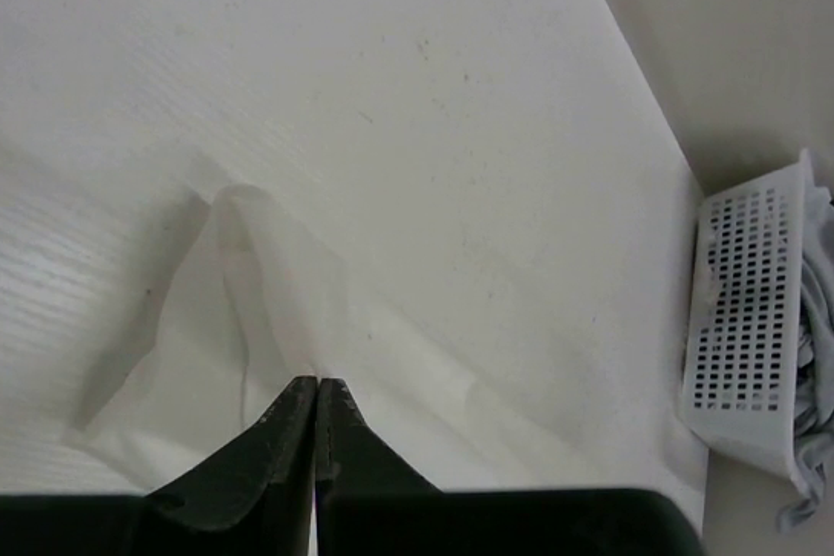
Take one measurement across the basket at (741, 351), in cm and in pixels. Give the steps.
True size ≈ 31.1 cm
Edge pixels: (744, 462), (749, 183)
Size in pixels = sqrt((749 - 744)^2 + (462 - 183)^2) = 279 px
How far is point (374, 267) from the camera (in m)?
0.290
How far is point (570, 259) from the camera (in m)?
0.449
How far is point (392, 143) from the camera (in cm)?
30.1
